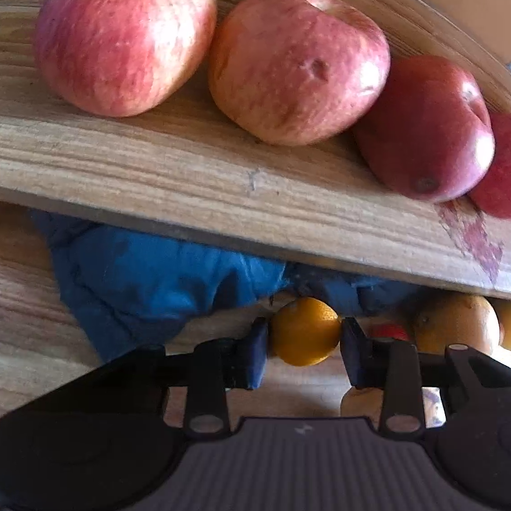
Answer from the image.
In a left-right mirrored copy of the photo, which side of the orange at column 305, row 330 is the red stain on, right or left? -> left
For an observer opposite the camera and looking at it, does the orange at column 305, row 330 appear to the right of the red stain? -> yes
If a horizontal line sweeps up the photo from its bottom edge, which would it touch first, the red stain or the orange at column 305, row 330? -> the orange
